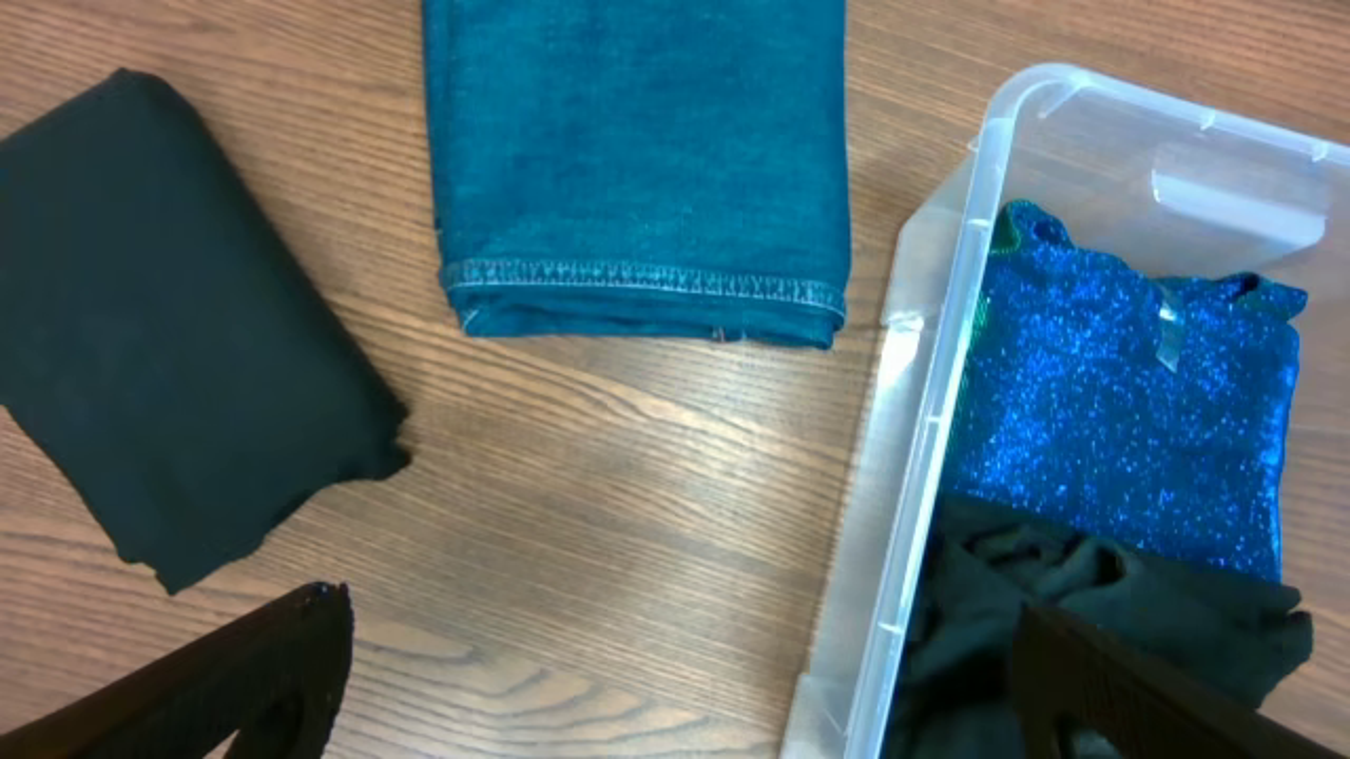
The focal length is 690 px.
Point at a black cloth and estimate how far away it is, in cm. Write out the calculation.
Pixel: (195, 391)
Endpoints: (24, 429), (284, 246)
Apparent span = √((284 − 24)² + (429 − 246)²) = 318 px
True span ≈ 14.8 cm
Distance from the camera = focal length × true span / apparent span = 690 × 14.8 / 318 = 32.1 cm
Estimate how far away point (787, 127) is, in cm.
34.7
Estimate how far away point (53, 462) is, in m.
0.33
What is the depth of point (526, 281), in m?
0.33
